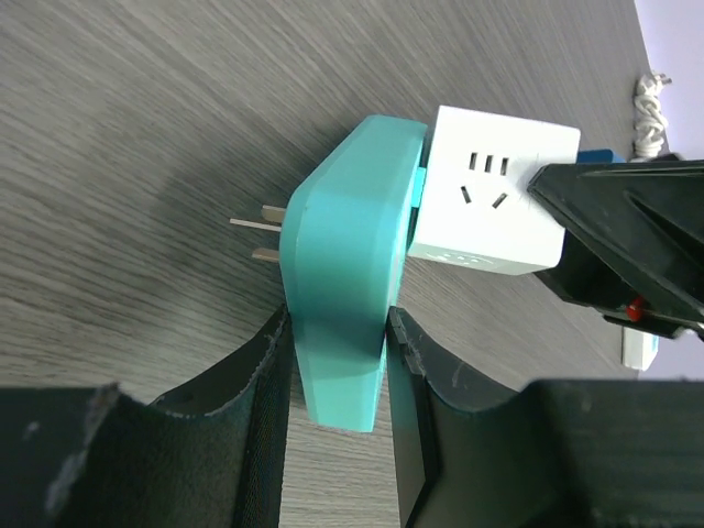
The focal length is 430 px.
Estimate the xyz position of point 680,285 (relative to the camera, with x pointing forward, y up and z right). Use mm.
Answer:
(163, -7, 125)

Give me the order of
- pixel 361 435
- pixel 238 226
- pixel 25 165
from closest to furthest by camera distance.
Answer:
pixel 25 165
pixel 238 226
pixel 361 435

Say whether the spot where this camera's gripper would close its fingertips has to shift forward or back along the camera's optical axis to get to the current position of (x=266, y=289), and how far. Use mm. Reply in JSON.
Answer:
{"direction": "forward", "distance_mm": 43}

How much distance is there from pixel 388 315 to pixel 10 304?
11.5 cm

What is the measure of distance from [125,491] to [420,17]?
278 millimetres

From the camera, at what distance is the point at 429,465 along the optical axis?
0.075m

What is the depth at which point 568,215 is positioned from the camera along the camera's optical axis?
164 mm

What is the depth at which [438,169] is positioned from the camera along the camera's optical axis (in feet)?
0.560

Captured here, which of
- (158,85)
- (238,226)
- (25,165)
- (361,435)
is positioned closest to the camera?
(25,165)

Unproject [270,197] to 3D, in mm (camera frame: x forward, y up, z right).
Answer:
(190, 30, -36)

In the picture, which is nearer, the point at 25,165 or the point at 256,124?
the point at 25,165

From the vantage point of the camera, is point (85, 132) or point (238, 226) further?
point (238, 226)

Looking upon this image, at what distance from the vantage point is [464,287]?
30.8cm

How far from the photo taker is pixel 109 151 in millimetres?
144

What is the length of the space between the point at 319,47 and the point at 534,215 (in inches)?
4.91

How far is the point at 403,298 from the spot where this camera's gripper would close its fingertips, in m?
0.115

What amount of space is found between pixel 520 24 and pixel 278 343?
345 mm

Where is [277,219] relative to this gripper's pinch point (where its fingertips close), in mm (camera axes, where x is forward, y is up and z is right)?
(25, 37, -27)

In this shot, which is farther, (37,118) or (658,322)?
(658,322)

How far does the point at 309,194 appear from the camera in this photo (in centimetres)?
12.2

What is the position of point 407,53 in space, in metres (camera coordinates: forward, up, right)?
(0.247, 0.122, 0.031)

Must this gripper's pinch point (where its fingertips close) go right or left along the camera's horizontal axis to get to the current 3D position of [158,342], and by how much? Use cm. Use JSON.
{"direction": "left", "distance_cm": 6.9}

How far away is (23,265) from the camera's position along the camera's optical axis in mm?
130

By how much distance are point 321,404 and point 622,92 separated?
1.871ft

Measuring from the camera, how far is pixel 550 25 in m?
0.375

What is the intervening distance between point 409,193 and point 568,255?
0.137 meters

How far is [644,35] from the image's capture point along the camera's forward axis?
0.576 m
